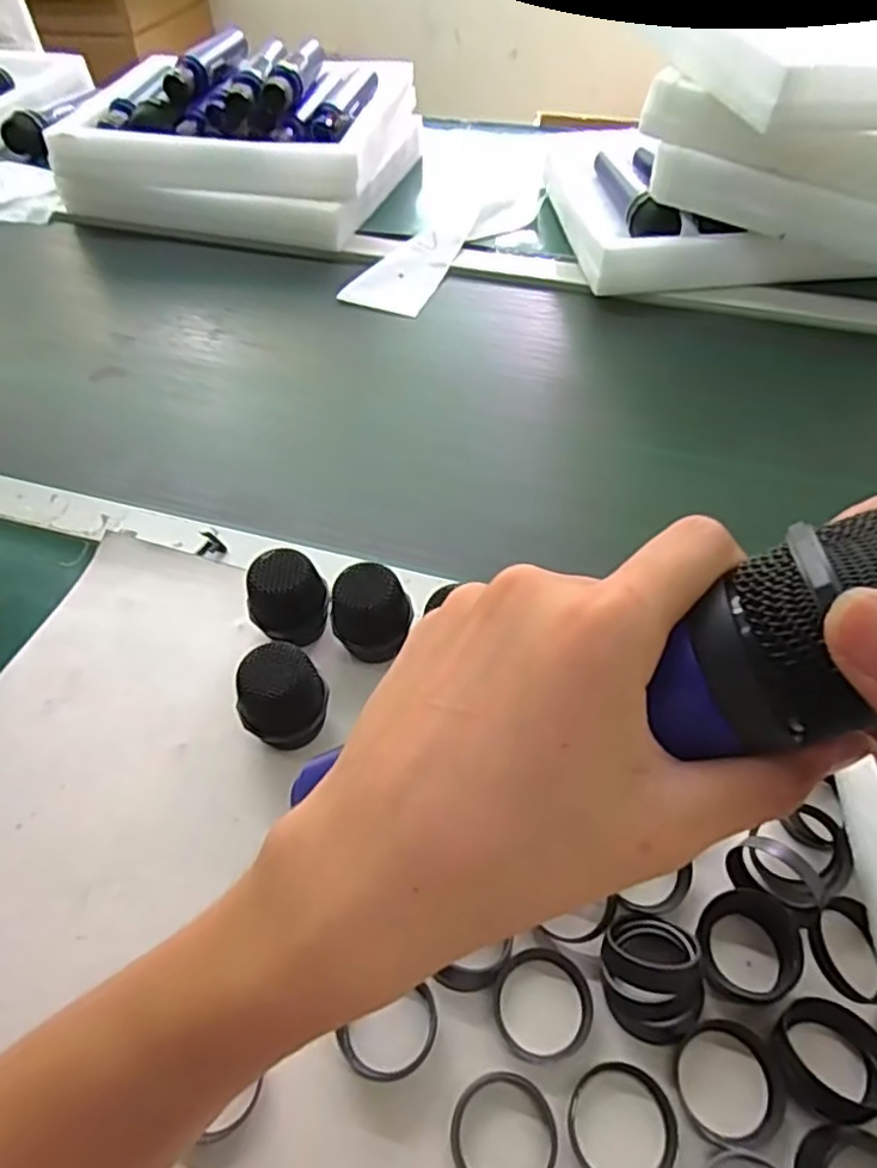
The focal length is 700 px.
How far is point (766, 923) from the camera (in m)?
0.32
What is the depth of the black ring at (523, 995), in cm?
31.7
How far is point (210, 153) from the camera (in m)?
0.78
